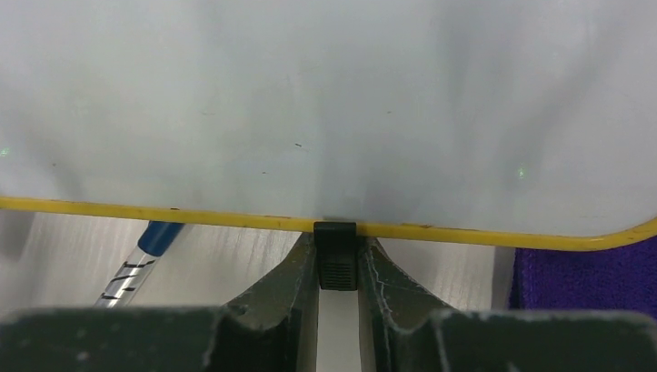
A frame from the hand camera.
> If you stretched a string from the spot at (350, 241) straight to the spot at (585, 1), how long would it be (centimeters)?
approximately 9.3 cm
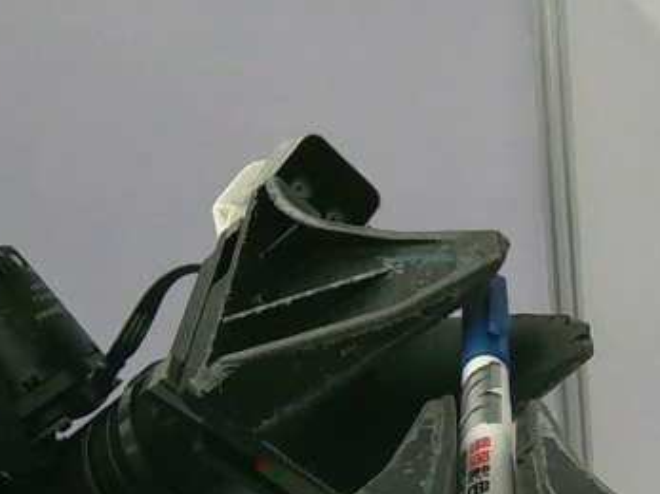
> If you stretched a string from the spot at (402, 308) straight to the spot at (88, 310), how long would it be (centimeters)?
approximately 55.4 cm
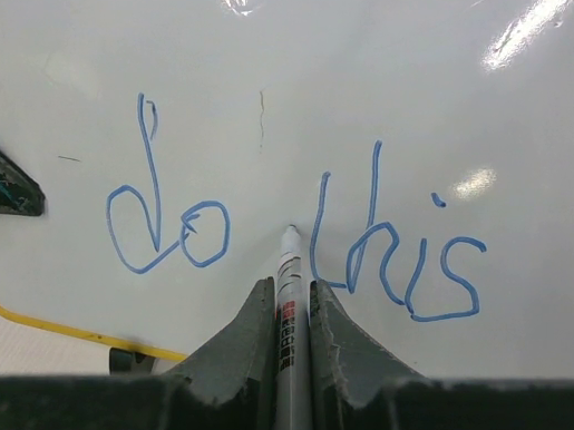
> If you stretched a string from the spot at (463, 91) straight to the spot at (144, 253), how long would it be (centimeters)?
approximately 16.2 cm
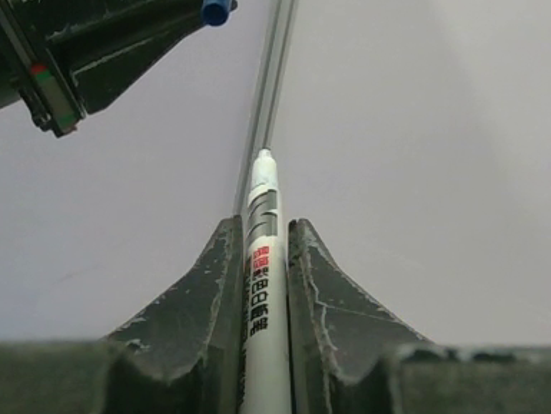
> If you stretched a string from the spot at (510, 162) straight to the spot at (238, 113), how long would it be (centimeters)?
approximately 41.9 cm
